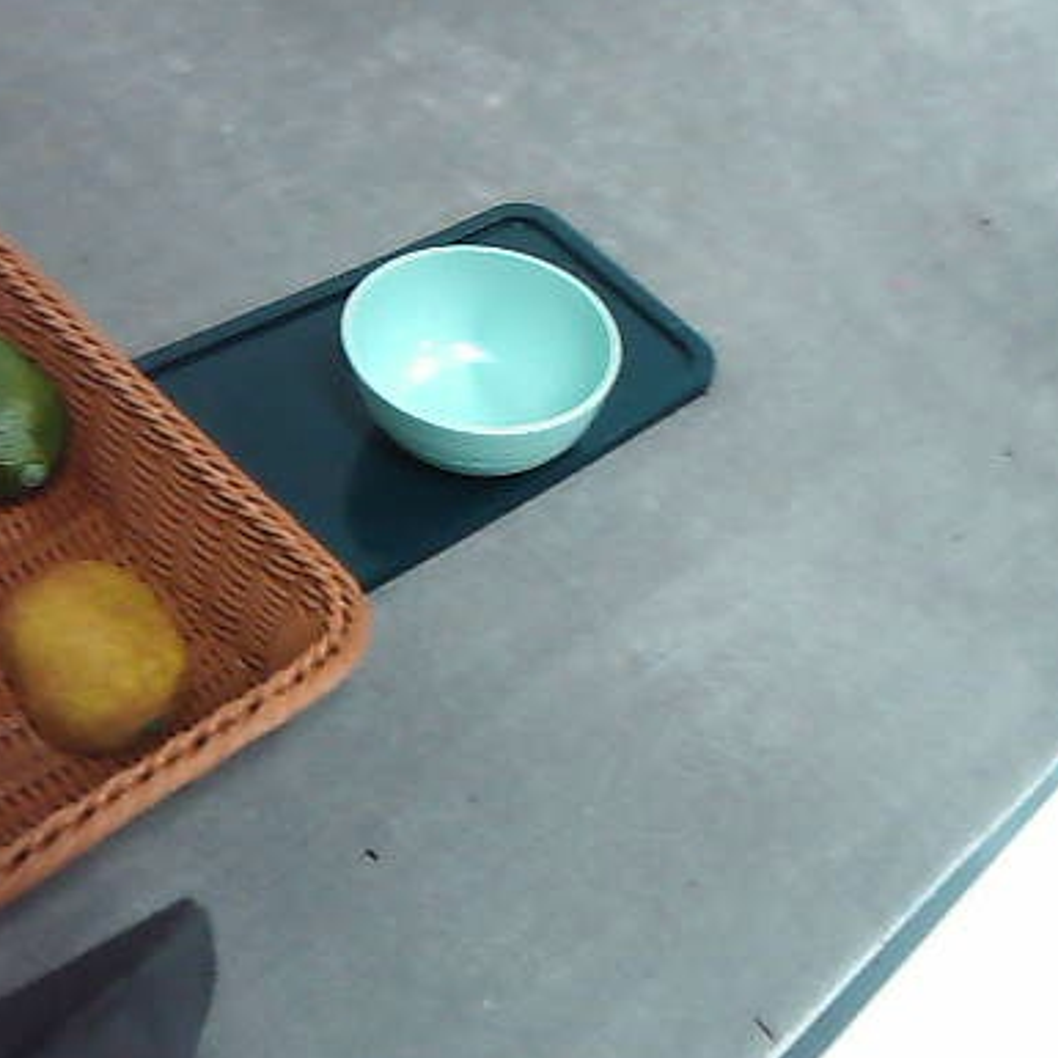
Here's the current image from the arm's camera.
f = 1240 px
How wide should I open the fingers to get around the empty mint-green bowl at pixel (482, 353)? Round it. Answer: Probably around 12cm.
Find which of the empty mint-green bowl at pixel (482, 353) and the brown wicker basket at pixel (251, 531) lies farther from the camera. Answer: I'd go with the empty mint-green bowl.
Find the depth of the golden oval fruit at pixel (97, 658). Round it. Answer: 43cm, roughly.
